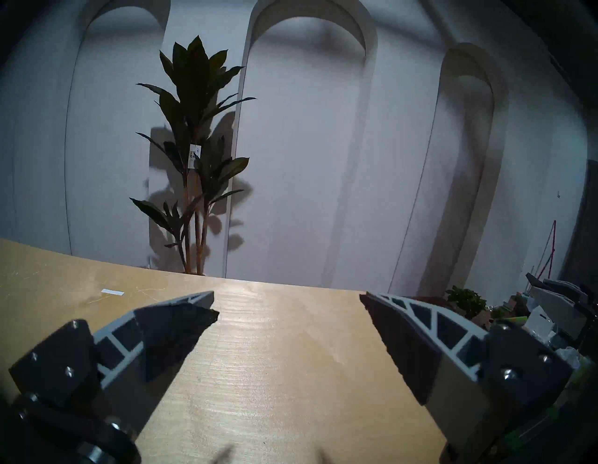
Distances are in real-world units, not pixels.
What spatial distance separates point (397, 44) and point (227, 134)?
1.237 metres

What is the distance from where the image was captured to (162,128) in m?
1.253

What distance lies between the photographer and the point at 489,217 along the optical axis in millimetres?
1722

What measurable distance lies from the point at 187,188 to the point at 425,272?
208.6 centimetres

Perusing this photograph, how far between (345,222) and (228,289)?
4.047 feet

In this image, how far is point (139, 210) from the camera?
1.519 metres

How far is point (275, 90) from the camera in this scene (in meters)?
1.440

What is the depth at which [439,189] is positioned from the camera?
1.801 meters

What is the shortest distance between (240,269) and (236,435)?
1625mm

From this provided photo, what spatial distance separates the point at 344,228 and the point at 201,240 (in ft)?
3.134

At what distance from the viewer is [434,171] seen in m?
1.750

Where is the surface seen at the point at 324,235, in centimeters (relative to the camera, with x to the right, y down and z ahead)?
(23.7, 4.3, 178.0)

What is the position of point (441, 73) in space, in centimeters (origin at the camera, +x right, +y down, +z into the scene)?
(115.8, -123.1, 151.9)

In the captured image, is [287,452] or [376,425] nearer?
[287,452]

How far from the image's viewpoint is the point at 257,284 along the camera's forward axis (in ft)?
1.618

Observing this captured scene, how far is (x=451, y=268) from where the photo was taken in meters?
2.052

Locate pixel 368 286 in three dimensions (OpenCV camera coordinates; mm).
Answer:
(583, 441, 1751)

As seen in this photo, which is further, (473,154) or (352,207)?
(473,154)

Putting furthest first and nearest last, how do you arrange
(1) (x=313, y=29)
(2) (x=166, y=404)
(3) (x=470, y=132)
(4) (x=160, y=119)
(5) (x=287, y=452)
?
(3) (x=470, y=132) → (1) (x=313, y=29) → (4) (x=160, y=119) → (2) (x=166, y=404) → (5) (x=287, y=452)

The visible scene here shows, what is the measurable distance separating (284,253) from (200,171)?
2.876 ft

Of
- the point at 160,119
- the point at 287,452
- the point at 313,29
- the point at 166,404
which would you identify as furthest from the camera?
the point at 313,29

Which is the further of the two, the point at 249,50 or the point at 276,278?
the point at 276,278

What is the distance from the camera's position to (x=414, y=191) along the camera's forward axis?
1568mm
